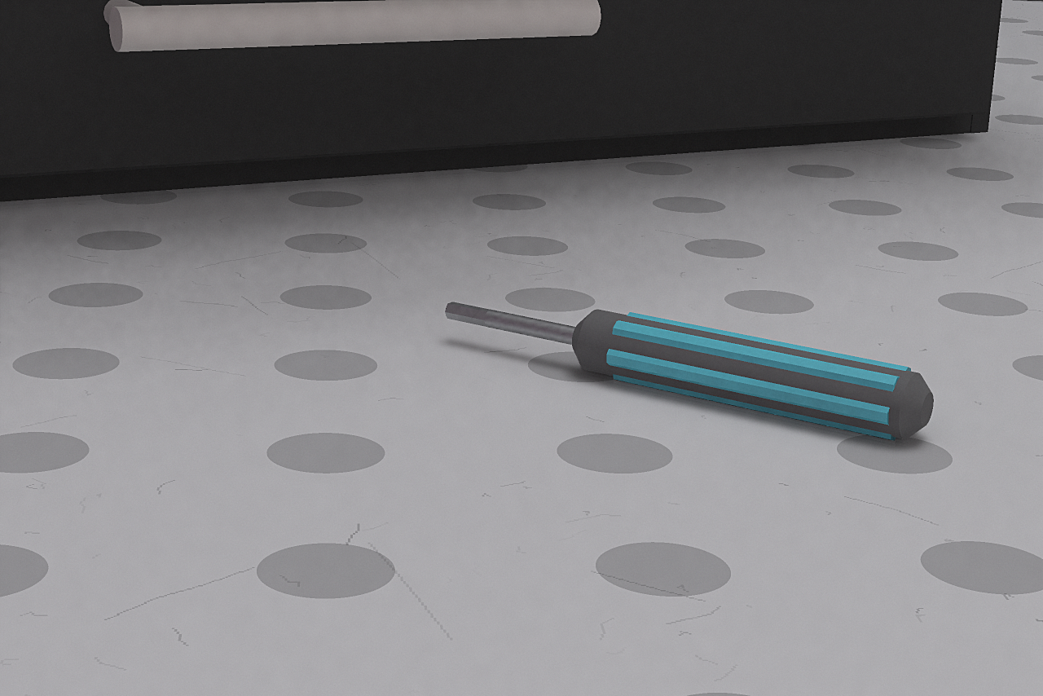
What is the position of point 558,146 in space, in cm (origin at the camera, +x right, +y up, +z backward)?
(1.1, 6.2, -58.5)

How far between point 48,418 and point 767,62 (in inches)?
12.65

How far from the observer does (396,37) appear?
1.635ft

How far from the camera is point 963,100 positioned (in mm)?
643

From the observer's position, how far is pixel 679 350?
0.364m

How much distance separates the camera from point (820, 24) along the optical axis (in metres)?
0.606

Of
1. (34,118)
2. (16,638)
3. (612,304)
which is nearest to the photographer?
(16,638)

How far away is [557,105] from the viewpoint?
1.861ft

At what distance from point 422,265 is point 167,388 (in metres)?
0.110

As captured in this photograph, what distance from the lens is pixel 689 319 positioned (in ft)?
1.384

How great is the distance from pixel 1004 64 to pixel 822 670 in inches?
24.59

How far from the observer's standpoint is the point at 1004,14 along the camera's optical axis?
3.357 ft

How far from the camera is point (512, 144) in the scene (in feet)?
1.852

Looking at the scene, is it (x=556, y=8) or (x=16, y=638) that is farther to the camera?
(x=556, y=8)

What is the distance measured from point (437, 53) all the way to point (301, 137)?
0.047 m

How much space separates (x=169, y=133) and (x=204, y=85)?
0.016 metres

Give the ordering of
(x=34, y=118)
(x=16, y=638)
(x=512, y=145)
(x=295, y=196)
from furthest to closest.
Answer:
(x=512, y=145) → (x=295, y=196) → (x=34, y=118) → (x=16, y=638)

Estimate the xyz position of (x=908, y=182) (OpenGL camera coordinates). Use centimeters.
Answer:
(11.8, 5.0, -57.8)

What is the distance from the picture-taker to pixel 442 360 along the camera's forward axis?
38.5 cm

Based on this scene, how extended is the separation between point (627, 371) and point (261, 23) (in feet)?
0.531

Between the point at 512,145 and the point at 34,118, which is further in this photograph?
the point at 512,145

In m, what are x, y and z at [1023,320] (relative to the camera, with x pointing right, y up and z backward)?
(0.114, 0.006, -0.431)
